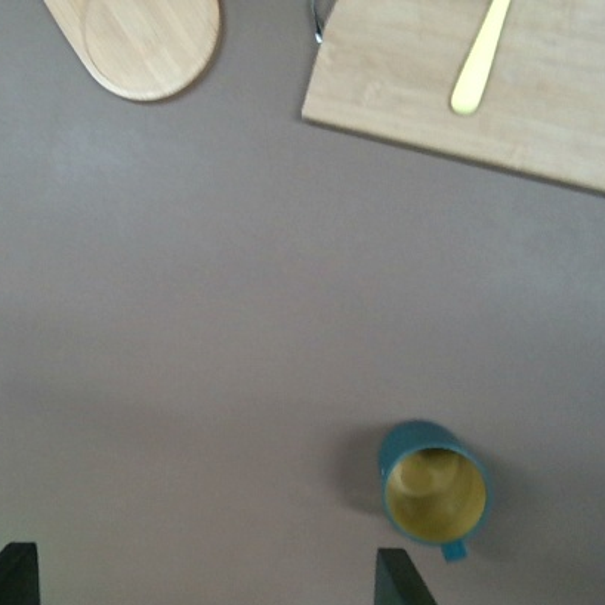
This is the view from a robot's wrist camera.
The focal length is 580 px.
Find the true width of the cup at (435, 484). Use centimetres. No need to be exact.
10 centimeters
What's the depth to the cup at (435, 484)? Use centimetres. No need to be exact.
52 centimeters
